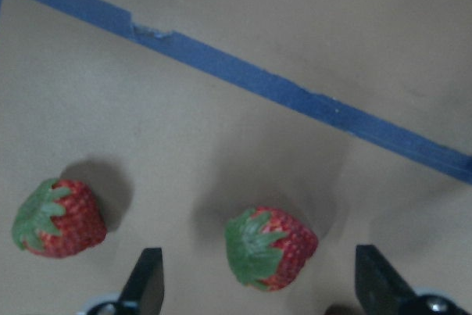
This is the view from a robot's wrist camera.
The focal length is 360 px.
offset fingertips→the red strawberry seen at (269, 245), gripper frame, all three axes
I need it in m. Just the number. Count right and up and forward as positive.
(+0.002, +0.020, -0.030)
